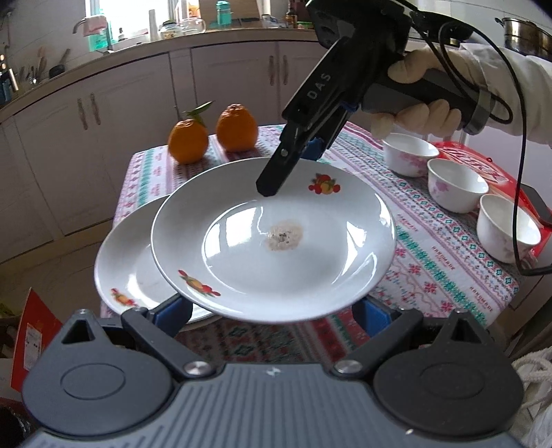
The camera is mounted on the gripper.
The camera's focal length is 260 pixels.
1. Along the viewing direction, how far away is pixel (486, 291) in centimeters? Digits only.
21.1
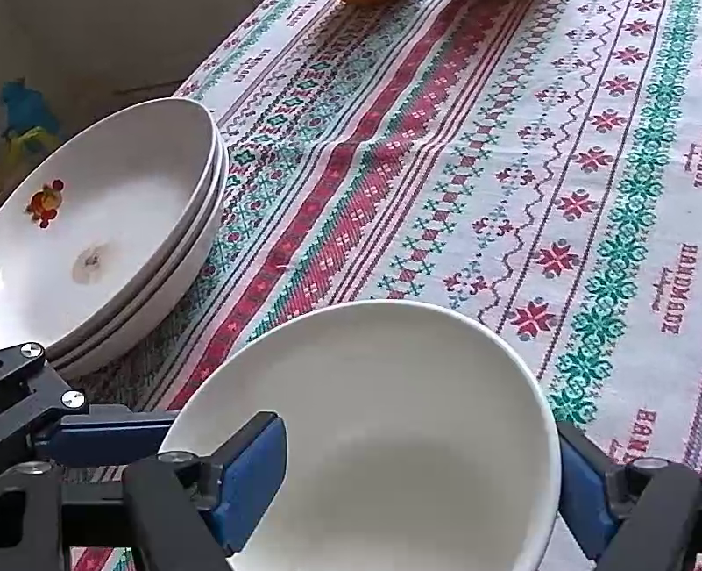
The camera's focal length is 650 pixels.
2. Along the viewing direction, how far away is pixel (413, 138) in centimeters? Digits only.
31.8
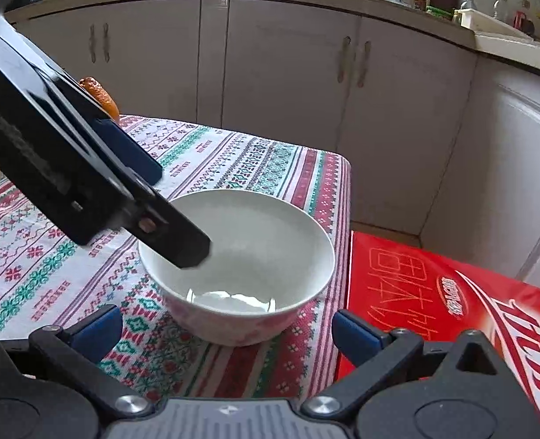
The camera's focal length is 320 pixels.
3. Along the viewing direction, how far away is pixel (8, 185) in centimeters? Digits only.
28.2
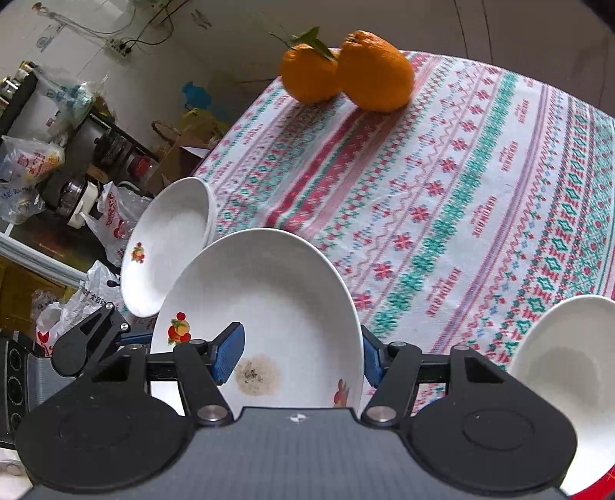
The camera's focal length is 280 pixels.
4. Along the viewing direction, how far away is pixel (495, 161) in centimeters? Digits only.
19.2
